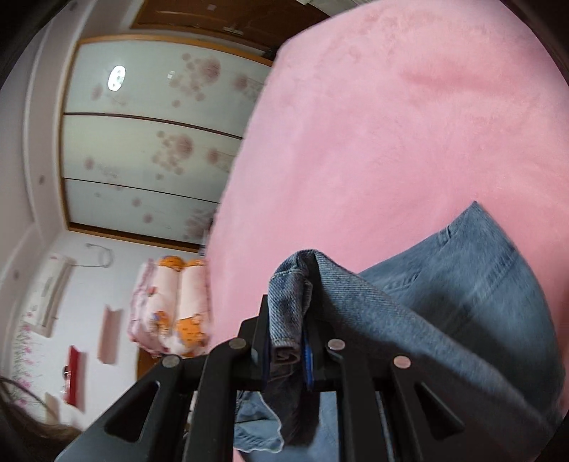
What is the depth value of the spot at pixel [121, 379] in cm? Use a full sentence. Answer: The spot at pixel [121, 379] is at a depth of 105.0 centimeters.
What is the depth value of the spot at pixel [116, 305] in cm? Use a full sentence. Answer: The spot at pixel [116, 305] is at a depth of 143.7 centimeters.
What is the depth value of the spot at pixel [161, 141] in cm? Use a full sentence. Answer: The spot at pixel [161, 141] is at a depth of 144.7 centimeters.
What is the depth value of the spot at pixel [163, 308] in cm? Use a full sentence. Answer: The spot at pixel [163, 308] is at a depth of 110.2 centimeters.
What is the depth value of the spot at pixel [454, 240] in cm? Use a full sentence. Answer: The spot at pixel [454, 240] is at a depth of 14.2 centimeters.
